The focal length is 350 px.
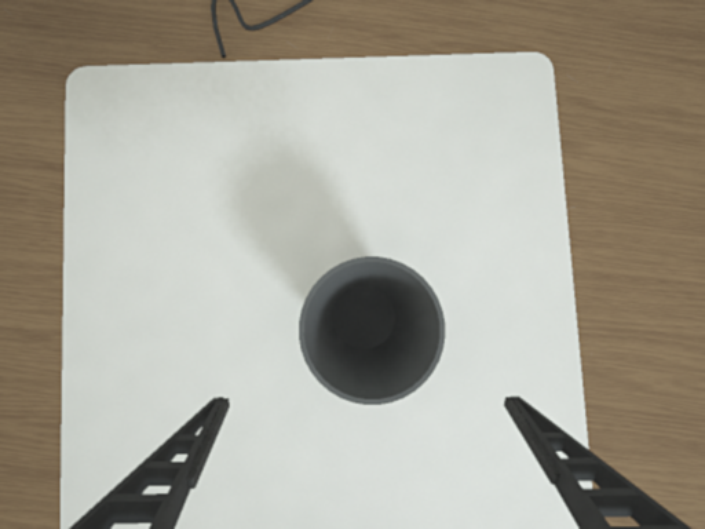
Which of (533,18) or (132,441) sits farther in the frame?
(533,18)

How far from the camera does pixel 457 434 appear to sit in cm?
28.1

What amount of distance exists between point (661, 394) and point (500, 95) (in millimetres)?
285

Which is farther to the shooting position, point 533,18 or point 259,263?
point 533,18

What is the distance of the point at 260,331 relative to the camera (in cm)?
28.4

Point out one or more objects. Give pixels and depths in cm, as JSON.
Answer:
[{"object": "cup", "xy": [372, 331], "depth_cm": 28.2}]

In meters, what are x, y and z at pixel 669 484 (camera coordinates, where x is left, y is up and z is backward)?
(-0.257, -0.178, -0.282)

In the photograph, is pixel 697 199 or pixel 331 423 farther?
pixel 697 199

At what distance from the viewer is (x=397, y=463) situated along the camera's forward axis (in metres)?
0.28

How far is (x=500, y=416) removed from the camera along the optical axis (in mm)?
283

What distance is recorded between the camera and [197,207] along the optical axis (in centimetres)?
29.0

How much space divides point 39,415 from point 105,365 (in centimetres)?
6.3

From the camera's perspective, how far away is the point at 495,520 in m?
0.28

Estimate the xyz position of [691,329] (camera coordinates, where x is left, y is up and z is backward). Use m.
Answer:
(-0.285, -0.055, -0.291)

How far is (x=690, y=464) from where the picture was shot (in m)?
0.28

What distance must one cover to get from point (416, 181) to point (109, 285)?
269 millimetres

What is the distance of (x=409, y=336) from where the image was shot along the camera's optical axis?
9.45 inches

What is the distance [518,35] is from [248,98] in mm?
244
